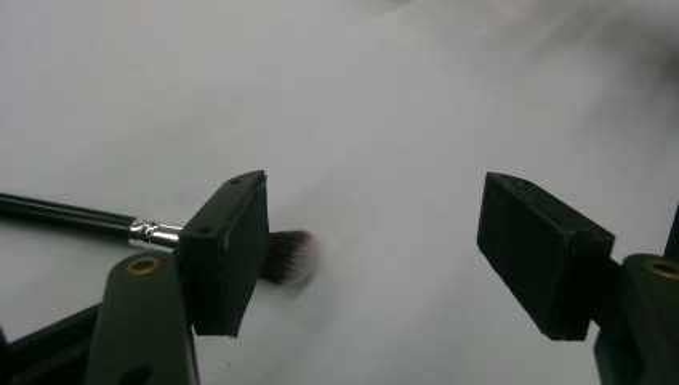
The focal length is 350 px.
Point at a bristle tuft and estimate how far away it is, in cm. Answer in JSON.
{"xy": [293, 252], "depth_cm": 15.4}
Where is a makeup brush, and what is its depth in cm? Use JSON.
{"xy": [148, 235], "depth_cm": 15.0}
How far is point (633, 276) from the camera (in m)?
0.06
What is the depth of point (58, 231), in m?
0.15
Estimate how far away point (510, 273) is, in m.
0.09
